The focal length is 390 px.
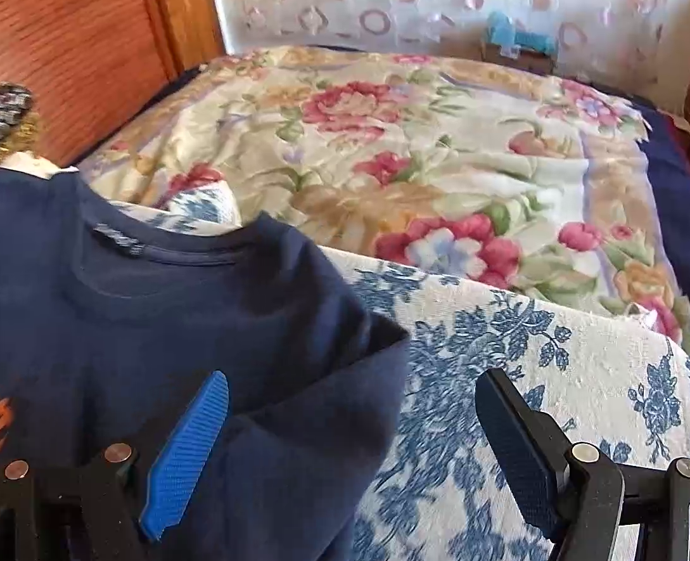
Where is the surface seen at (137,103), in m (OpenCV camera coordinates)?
(-0.631, -0.531, 0.982)

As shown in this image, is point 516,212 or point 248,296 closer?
point 248,296

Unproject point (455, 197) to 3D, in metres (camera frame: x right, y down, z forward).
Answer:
(0.176, -0.131, 0.598)

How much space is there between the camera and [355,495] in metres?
0.112

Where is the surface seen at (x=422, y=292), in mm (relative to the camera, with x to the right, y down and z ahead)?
(33, 5, 167)

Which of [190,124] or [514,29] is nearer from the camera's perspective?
[190,124]

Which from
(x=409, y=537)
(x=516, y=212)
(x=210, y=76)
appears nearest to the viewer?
(x=409, y=537)

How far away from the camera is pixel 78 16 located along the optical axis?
670 millimetres

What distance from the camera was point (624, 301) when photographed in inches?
17.63

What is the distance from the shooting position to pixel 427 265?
20.11 inches

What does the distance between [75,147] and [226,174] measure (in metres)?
0.514

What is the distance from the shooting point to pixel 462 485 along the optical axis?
0.117m

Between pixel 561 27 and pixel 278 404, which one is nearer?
pixel 278 404

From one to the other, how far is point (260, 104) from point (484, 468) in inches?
39.38

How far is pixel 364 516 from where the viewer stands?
4.46 inches

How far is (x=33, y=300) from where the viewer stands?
187 millimetres

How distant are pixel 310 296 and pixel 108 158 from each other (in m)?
0.878

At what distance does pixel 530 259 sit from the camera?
0.511 metres

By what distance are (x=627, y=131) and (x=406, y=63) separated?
0.643 meters

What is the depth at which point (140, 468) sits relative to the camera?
0.220 ft

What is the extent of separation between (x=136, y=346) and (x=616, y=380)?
0.685ft

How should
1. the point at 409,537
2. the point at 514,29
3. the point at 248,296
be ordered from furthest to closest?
the point at 514,29 > the point at 248,296 > the point at 409,537

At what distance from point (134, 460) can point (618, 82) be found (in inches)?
77.29
